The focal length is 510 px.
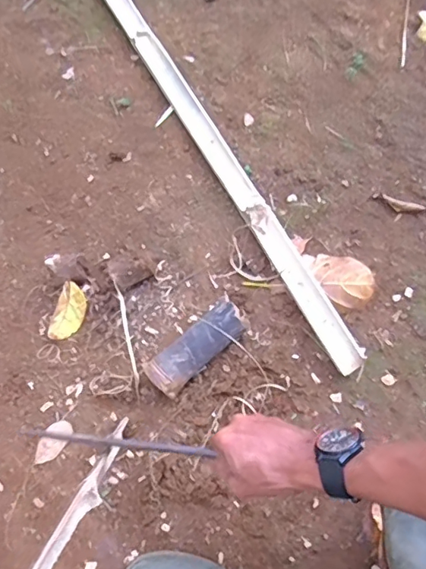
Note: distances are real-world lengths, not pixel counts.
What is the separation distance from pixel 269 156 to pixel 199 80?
0.200 metres

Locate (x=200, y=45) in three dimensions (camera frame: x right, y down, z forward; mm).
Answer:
(-21, -410, 893)

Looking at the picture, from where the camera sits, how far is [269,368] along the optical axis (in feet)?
2.190

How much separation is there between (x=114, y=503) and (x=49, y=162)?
52.1 cm

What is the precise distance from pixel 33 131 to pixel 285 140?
1.336 feet

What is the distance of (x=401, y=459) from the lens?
1.227 feet

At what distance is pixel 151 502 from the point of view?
24.05 inches

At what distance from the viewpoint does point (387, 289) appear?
69.9cm

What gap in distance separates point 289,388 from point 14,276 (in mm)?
426

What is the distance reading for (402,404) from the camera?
0.632 m

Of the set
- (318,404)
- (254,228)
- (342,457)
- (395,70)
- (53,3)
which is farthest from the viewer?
(53,3)

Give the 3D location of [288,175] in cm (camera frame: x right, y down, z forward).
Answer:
(11.2, -16.1, 76.5)

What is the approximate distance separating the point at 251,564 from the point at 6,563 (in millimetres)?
280

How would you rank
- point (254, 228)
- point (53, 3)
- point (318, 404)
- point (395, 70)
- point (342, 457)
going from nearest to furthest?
1. point (342, 457)
2. point (318, 404)
3. point (254, 228)
4. point (395, 70)
5. point (53, 3)

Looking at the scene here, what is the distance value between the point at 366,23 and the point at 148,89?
1.231ft

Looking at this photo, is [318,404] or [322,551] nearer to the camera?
[322,551]

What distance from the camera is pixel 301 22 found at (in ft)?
2.890

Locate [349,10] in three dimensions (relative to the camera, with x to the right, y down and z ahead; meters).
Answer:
(0.231, -0.464, 0.874)

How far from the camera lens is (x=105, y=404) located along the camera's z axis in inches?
26.26

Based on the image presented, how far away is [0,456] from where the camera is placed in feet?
2.121

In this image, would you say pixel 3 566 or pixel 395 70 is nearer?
pixel 3 566

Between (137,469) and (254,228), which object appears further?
(254,228)

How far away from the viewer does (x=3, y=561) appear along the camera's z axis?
0.590 m
